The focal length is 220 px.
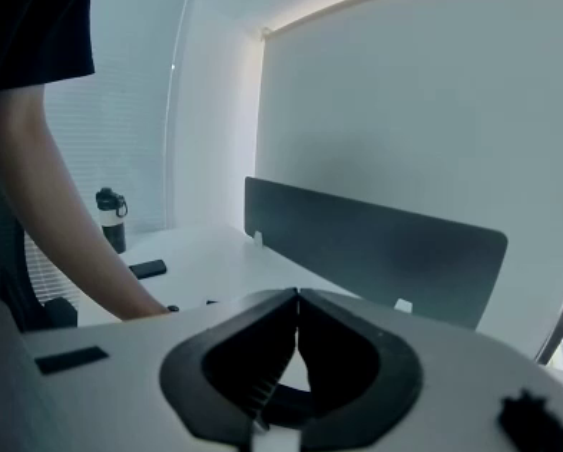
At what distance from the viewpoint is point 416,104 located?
459mm

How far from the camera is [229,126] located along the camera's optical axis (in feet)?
2.911

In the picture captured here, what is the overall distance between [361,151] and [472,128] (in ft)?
1.052

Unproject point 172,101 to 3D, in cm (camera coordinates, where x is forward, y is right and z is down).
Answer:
(71.8, -44.3, -47.0)

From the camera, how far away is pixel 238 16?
2.255 ft

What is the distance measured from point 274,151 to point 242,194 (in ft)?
0.918

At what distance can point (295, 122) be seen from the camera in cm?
76.9

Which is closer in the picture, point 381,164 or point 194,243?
point 381,164

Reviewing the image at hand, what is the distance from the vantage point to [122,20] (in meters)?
0.477

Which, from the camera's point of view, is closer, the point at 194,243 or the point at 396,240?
the point at 396,240

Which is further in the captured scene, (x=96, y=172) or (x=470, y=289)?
(x=96, y=172)

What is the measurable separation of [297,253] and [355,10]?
836 millimetres

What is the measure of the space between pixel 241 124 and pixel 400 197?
745 mm

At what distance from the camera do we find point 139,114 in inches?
26.44

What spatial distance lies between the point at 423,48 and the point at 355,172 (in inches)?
16.81

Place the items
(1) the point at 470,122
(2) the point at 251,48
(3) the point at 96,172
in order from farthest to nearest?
(2) the point at 251,48 > (3) the point at 96,172 > (1) the point at 470,122

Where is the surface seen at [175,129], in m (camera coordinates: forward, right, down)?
(0.769, -0.434, -0.367)

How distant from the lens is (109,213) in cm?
57.3

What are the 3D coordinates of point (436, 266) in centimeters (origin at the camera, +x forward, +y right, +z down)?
(37.7, 30.3, 9.2)

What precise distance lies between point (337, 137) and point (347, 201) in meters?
0.284

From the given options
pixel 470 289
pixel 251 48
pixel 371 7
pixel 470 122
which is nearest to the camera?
pixel 470 289

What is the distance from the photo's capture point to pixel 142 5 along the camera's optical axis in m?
0.482

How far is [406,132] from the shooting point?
502 millimetres
